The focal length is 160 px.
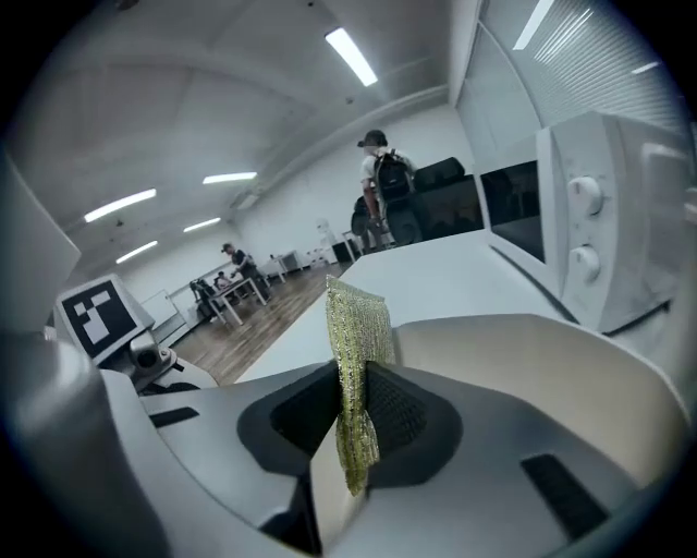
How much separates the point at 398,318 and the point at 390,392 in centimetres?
26.0

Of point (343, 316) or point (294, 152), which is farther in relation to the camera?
point (294, 152)

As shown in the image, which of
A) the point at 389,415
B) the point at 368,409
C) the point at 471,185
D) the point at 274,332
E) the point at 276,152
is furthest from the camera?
the point at 276,152

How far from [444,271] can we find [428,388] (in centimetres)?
41.6

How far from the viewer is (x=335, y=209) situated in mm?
3785

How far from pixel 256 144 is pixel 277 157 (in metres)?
0.710

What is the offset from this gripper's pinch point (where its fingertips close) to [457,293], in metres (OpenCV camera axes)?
(0.228, -0.025, 0.206)

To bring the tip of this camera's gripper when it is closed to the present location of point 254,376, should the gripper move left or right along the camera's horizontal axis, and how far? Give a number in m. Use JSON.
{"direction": "left", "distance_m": 0.205}

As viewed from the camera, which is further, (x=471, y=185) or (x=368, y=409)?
(x=471, y=185)

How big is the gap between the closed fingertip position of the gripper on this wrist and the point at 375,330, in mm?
29

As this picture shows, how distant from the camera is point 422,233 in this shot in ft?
3.822

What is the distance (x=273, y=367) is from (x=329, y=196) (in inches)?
160.44

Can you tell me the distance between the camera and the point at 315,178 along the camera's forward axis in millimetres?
3646

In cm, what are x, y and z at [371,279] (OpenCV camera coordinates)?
(6.6, -0.2, 55.7)

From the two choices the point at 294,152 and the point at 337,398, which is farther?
the point at 294,152

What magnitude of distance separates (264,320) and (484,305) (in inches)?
121.57

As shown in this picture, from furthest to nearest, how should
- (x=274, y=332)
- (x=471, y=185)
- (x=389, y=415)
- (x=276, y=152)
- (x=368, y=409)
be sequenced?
(x=276, y=152)
(x=274, y=332)
(x=471, y=185)
(x=368, y=409)
(x=389, y=415)

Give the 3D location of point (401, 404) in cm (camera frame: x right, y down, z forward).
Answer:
(2.3, 5.9, 6.6)

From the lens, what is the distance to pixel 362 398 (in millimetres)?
96

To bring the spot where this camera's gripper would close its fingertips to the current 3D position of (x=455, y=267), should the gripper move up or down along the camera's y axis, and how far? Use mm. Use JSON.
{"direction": "up", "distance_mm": 88}

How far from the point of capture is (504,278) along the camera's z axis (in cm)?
28.2

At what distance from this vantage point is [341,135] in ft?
9.871

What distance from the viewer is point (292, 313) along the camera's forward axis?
8.417ft

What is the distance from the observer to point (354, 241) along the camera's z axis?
3.639 metres

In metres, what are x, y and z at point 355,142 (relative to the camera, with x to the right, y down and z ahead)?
(0.067, -3.005, 2.983)

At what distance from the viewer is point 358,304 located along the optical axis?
108mm

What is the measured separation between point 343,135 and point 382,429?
442.3cm
